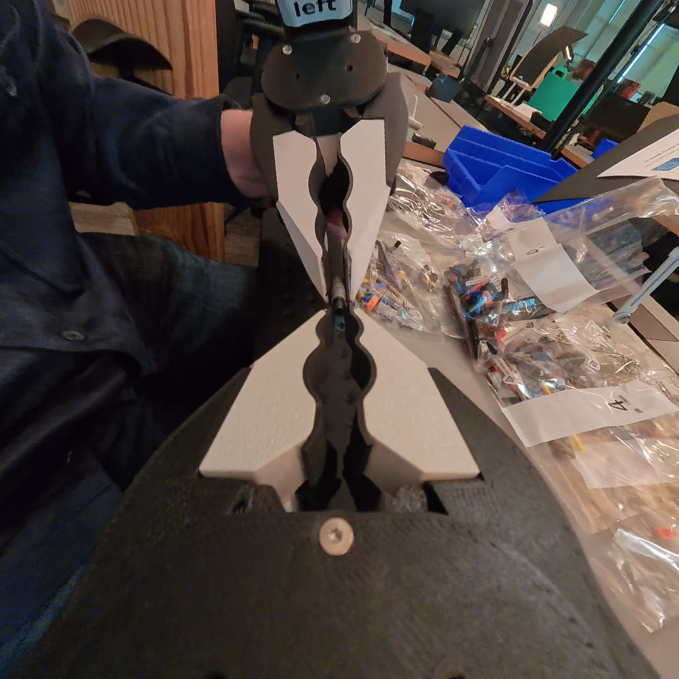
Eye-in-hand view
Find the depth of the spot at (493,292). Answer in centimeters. 32.2 cm
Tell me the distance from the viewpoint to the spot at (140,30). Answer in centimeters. 42.0 cm
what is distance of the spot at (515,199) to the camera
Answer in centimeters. 53.4 cm
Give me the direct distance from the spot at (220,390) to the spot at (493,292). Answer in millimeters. 324 mm
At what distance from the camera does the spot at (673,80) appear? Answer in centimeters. 141.6 cm
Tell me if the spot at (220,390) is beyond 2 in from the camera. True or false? True
